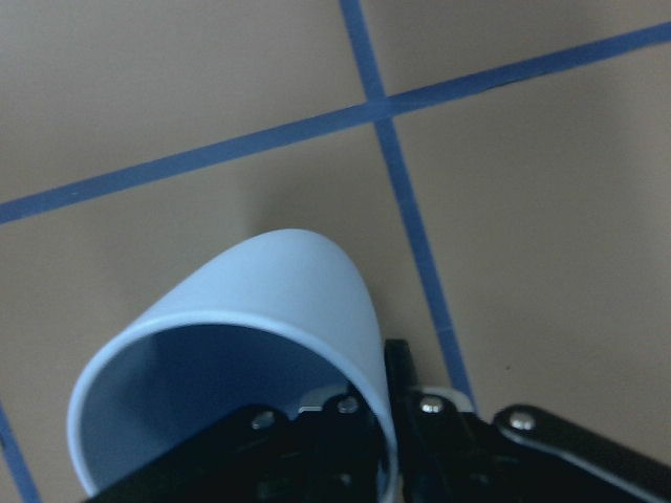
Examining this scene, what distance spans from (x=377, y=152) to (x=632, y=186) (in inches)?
5.13

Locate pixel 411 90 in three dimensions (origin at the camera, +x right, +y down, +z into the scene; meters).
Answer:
(0.033, -0.077, 0.237)

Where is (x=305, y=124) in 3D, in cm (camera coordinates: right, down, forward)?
(-1.9, -6.1, 23.9)

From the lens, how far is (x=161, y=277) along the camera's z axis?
24.6 centimetres

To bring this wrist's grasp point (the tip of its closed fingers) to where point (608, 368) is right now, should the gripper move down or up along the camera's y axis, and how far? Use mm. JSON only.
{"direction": "down", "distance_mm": 24}

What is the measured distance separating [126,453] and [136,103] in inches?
6.42

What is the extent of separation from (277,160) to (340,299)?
10.2 centimetres

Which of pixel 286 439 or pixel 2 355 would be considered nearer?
pixel 286 439

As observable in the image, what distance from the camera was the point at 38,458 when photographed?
0.843ft

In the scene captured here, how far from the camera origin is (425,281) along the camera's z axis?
0.250 meters

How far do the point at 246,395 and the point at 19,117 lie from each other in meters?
0.172

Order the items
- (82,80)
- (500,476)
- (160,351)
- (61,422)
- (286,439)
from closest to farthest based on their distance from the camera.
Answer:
(500,476)
(286,439)
(160,351)
(82,80)
(61,422)

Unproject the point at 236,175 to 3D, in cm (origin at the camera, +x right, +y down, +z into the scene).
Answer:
(-5.3, -3.6, 24.1)

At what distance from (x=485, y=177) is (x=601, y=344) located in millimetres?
108

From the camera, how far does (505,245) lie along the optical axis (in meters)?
0.249

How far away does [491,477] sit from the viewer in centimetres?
8.3

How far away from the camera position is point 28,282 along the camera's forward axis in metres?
0.245

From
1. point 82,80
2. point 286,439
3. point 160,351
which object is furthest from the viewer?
point 82,80

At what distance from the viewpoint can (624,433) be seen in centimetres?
26.3

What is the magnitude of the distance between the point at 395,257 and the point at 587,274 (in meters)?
0.100

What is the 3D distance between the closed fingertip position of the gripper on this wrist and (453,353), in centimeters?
10.7

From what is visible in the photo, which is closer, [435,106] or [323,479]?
[323,479]

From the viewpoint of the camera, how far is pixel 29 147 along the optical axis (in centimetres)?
23.7

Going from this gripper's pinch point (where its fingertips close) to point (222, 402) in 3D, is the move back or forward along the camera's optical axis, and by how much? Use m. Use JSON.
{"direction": "forward", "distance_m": 0.034}

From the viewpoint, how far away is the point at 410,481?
114 millimetres

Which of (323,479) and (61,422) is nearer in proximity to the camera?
(323,479)

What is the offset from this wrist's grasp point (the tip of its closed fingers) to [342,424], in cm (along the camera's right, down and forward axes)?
(-1.2, 0.0, -5.1)
